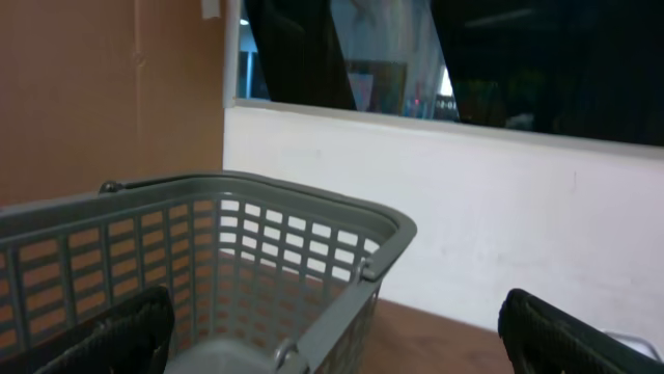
Query: For this image, determine the depth of point 19,143.
Result: Around 42.0 centimetres.
Query: In terms of distance from the camera, does point 180,323 exceed point 183,125? Write 1 for yes and 0 for no.
Result: 0
Query: Tell me if point 154,225 is farther away than point 312,130. Write 1 for yes and 0 for no.
Result: 0
